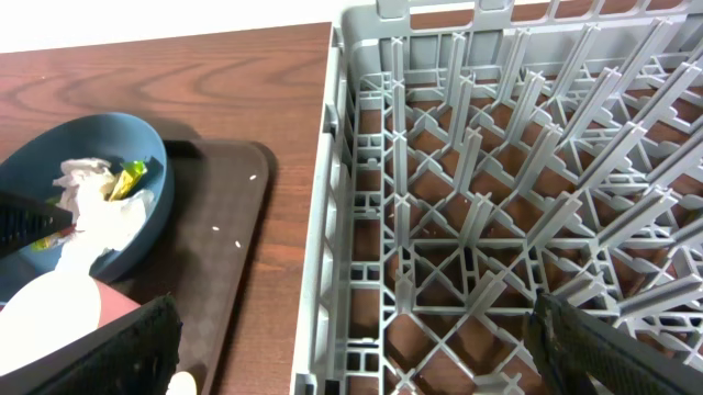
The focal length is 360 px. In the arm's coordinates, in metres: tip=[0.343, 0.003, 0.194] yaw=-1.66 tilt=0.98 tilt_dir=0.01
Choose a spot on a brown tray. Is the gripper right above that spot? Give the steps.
Brown tray: at (191, 267)
Spot straight below the gripper: (387, 380)
Error right in the picture ≈ -0.177 m
Error up in the picture ≈ 0.094 m
Picture right, in the arm's axes = (cos(yaw), sin(yaw)) = (cos(-1.66), sin(-1.66)) = (-0.089, -0.996)
Picture up, in the arm's axes = (-sin(yaw), cos(yaw)) = (0.996, -0.089)
Move = error right × picture right + error up × picture up = -0.177 × (-0.089, -0.996) + 0.094 × (0.996, -0.089) = (0.109, 0.168) m
Target = tip + move = (0.343, 0.003) + (0.109, 0.168) = (0.452, 0.171) m
Distance to move = √(0.109² + 0.168²) = 0.200 m
Lined up (within 0.02 m)? 0.200 ≥ 0.02, so no
